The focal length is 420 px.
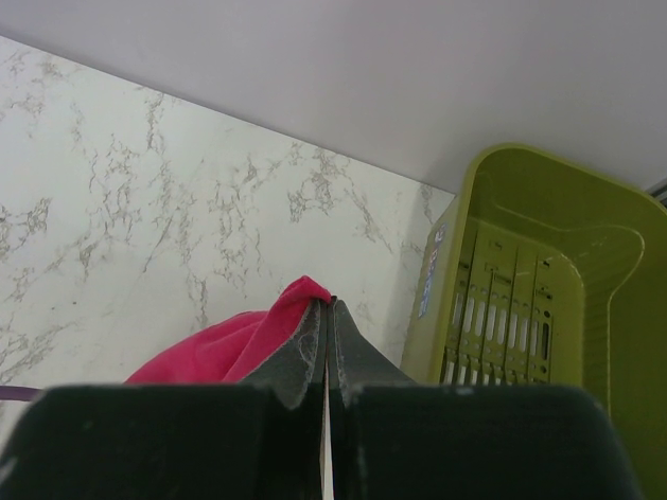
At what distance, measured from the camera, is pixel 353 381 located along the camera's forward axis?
7.8cm

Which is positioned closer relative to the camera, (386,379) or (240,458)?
(240,458)

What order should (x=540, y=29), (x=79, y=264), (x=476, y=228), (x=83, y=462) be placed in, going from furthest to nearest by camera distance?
(x=476, y=228) → (x=79, y=264) → (x=540, y=29) → (x=83, y=462)

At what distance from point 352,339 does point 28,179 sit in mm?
595

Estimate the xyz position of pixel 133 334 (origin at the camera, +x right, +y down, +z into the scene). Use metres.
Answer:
(-0.231, 0.097, 0.475)

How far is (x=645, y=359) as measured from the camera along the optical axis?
1.509 ft

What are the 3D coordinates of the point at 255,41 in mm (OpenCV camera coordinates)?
(-95, -253, 501)

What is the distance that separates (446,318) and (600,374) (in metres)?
0.283

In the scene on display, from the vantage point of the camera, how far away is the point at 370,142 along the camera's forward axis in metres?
0.593

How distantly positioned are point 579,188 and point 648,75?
135 mm

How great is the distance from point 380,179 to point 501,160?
192mm

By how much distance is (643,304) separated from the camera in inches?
19.26

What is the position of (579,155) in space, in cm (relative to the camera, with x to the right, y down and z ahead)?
(30.2, -11.6, 50.5)

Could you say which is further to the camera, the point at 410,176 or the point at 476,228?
the point at 410,176

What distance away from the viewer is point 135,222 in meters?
0.531

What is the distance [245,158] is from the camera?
60.0cm

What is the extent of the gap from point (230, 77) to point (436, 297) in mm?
401

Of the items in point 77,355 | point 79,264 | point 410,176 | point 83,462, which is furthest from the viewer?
point 410,176

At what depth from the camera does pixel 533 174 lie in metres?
0.497

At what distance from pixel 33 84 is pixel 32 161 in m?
0.136

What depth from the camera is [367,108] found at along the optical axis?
0.542m

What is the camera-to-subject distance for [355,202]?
600 millimetres
